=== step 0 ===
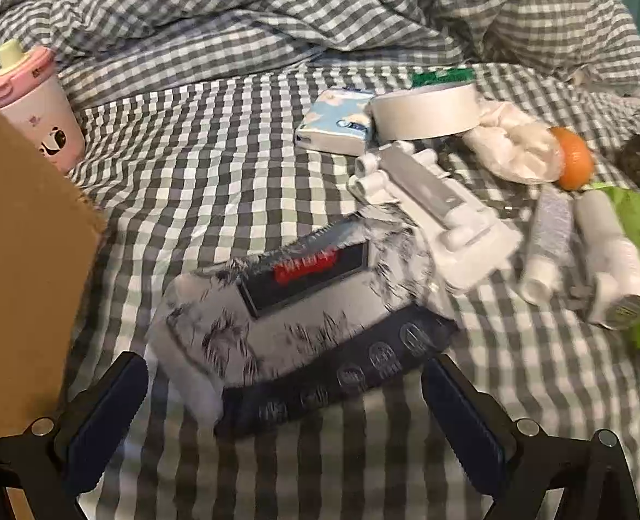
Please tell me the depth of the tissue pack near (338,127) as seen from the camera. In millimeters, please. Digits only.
228

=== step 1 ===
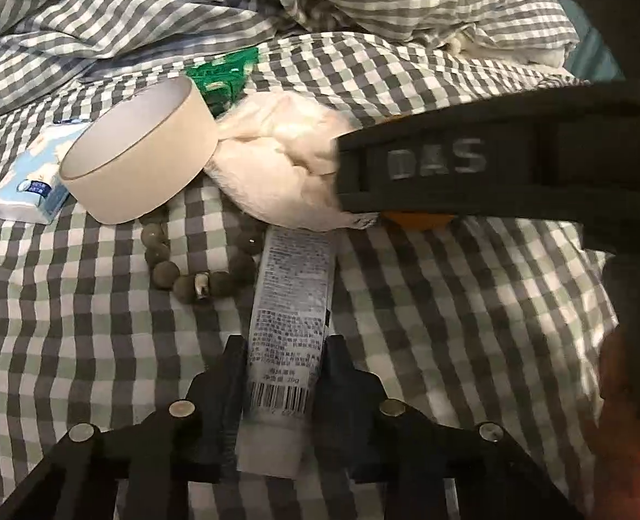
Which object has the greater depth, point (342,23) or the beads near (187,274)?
point (342,23)

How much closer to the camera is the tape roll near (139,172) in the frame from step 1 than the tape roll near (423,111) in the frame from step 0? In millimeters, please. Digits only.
79

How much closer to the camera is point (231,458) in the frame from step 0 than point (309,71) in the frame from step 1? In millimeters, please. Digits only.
108

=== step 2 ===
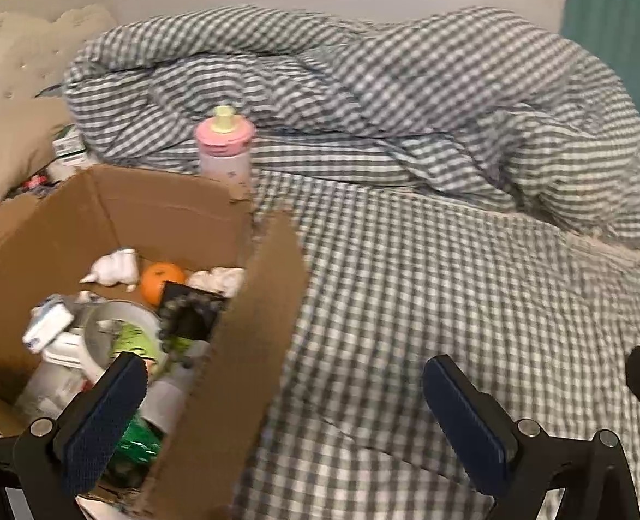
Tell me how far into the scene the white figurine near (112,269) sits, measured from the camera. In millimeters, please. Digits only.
343

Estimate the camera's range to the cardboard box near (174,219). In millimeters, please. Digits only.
346

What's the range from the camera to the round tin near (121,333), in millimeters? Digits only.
286

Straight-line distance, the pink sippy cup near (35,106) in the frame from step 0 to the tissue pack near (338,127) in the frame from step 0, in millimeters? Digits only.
285

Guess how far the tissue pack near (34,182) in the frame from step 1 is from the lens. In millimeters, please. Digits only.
128

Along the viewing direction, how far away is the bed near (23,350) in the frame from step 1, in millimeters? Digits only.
102

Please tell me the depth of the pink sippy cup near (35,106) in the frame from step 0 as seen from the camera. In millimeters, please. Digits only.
207

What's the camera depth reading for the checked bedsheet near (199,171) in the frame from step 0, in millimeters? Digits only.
232

